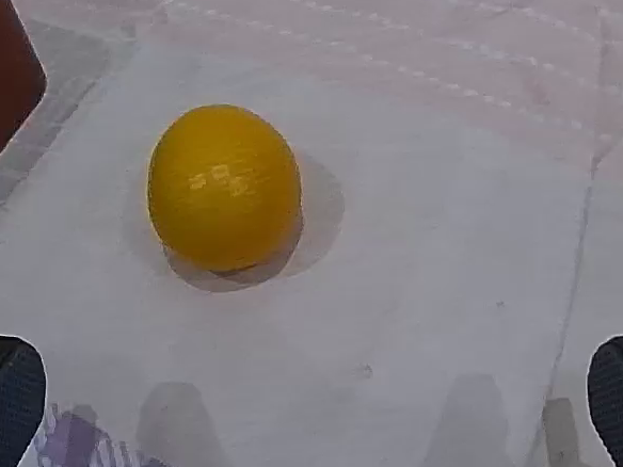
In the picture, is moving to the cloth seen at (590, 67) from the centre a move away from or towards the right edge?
Towards

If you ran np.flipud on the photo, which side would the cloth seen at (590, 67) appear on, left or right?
Right

